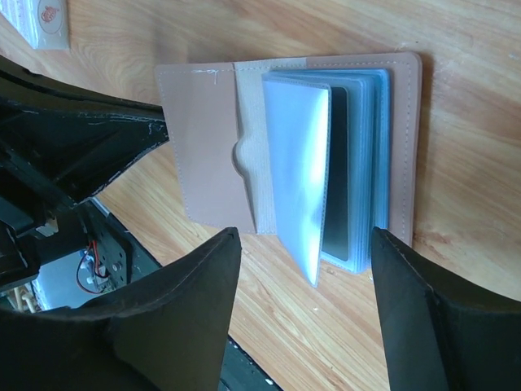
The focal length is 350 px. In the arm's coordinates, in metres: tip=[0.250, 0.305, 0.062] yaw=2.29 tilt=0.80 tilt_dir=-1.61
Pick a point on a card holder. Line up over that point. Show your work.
Card holder: at (256, 187)
Spot straight below the gripper: (311, 223)
Gap right in the image: about -0.055 m
Gap up in the image: about 0.000 m
Image right, in the arm's axes = (cos(yaw), sin(yaw)) = (cos(2.29), sin(2.29)) = (-0.659, 0.752)
Image up, in the arm's axes = (-sin(yaw), cos(yaw)) = (-0.752, -0.659)
Move = gap right * image right + gap up * image up = -0.055 * (-0.659, 0.752) + 0.000 * (-0.752, -0.659) = (0.036, -0.041) m
New position = tip + move = (0.250, 0.305) + (0.036, -0.041) = (0.286, 0.264) m
Distance to move = sqrt(0.036^2 + (-0.041)^2) = 0.055 m
Already lined up (within 0.02 m)? 0.055 >= 0.02, so no
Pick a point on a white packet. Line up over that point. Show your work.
White packet: at (38, 18)
Spot straight below the gripper: (311, 223)
Gap right in the image: about -0.291 m
Gap up in the image: about 0.107 m
Image right, in the arm's axes = (cos(yaw), sin(yaw)) = (cos(2.29), sin(2.29)) = (-0.659, 0.752)
Image up, in the arm's axes = (-sin(yaw), cos(yaw)) = (-0.752, -0.659)
Move = gap right * image right + gap up * image up = -0.291 * (-0.659, 0.752) + 0.107 * (-0.752, -0.659) = (0.111, -0.289) m
New position = tip + move = (0.250, 0.305) + (0.111, -0.289) = (0.361, 0.016) m
Distance to move = sqrt(0.111^2 + (-0.289)^2) = 0.310 m
Already lined up (within 0.02 m)? 0.310 >= 0.02, so no
